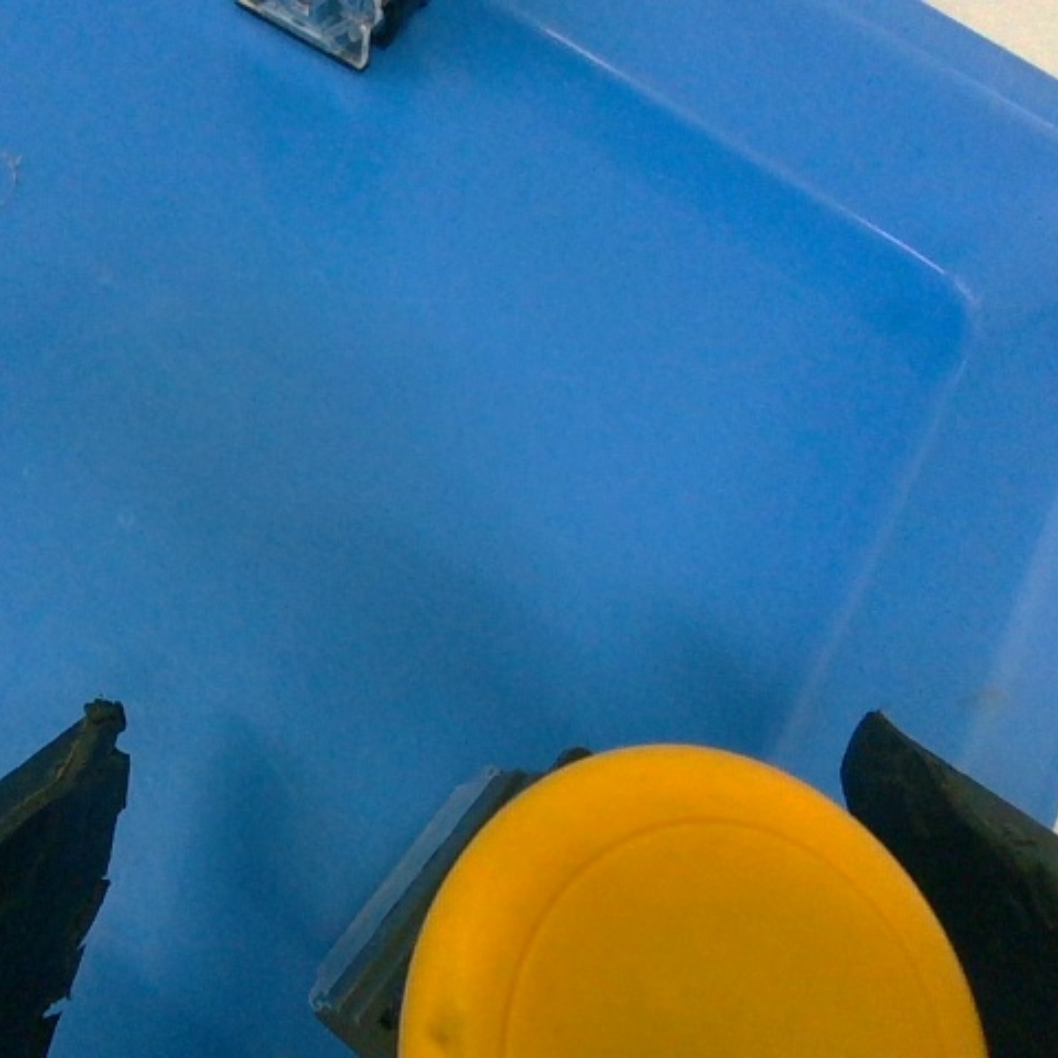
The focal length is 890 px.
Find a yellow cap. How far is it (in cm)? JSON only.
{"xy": [699, 922], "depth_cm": 6.1}
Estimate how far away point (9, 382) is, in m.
0.14
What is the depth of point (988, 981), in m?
0.08
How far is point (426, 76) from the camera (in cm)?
17.9
